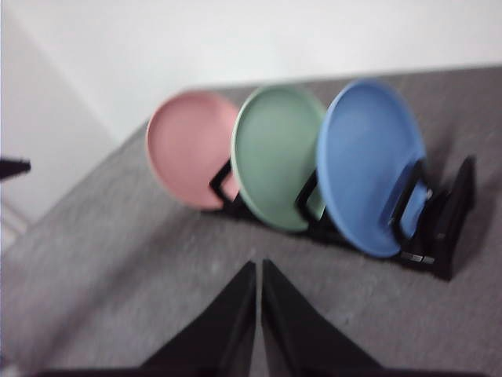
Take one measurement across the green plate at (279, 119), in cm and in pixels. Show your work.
Actual size ≈ 18.2 cm
Edges: (263, 221), (284, 87)
Apparent size = √((284 − 263)² + (221 − 87)²) = 136 px
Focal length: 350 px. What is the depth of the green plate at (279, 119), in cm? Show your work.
Distance from the camera = focal length × actual size ÷ apparent size = 350 × 18.2 ÷ 136 = 46.8 cm
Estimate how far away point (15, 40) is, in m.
1.280
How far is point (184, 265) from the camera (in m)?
0.550
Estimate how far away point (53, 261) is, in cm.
69.3
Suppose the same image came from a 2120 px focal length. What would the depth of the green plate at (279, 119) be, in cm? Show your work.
Distance from the camera = focal length × actual size ÷ apparent size = 2120 × 18.2 ÷ 136 = 283.7 cm
